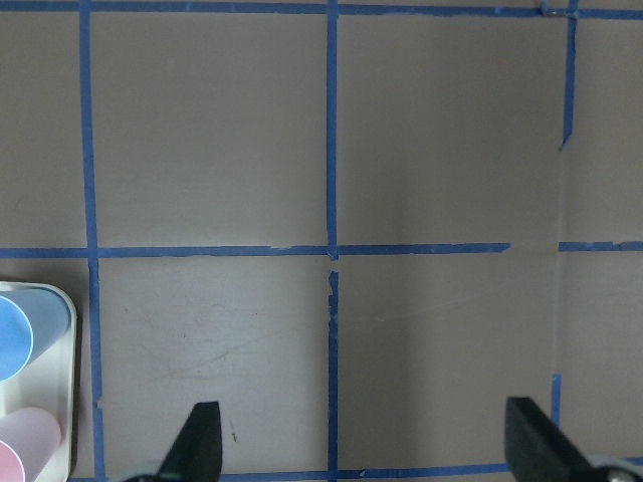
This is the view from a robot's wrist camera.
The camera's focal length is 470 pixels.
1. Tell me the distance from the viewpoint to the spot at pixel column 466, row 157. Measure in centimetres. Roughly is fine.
48
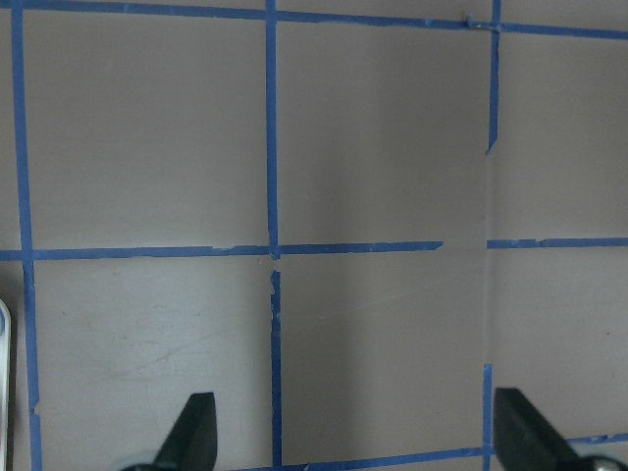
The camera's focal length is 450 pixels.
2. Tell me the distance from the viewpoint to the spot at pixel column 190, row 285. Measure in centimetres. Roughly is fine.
47
